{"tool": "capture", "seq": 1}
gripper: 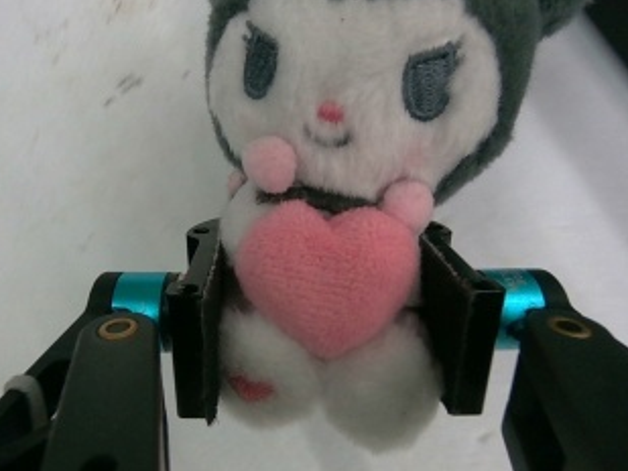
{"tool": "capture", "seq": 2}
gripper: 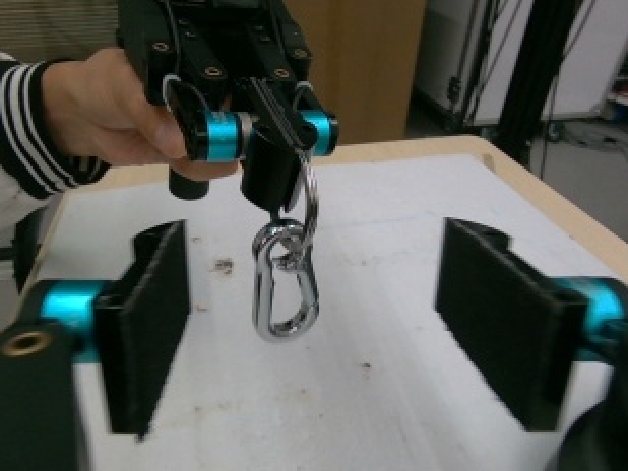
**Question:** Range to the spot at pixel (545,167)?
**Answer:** 209.4 cm.

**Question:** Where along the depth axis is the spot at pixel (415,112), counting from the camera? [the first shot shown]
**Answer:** 6.0 cm.

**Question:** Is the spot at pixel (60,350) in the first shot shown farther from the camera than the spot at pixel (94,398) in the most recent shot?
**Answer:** No.

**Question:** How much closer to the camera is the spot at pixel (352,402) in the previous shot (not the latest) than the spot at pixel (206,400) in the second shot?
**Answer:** 22.0 cm.

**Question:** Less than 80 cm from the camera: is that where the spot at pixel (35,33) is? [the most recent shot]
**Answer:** No.

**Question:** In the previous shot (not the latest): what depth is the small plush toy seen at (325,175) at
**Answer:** 6.3 cm.

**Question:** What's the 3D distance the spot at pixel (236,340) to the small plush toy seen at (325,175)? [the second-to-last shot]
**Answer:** 2.8 cm.

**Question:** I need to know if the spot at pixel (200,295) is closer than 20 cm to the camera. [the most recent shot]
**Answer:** No.

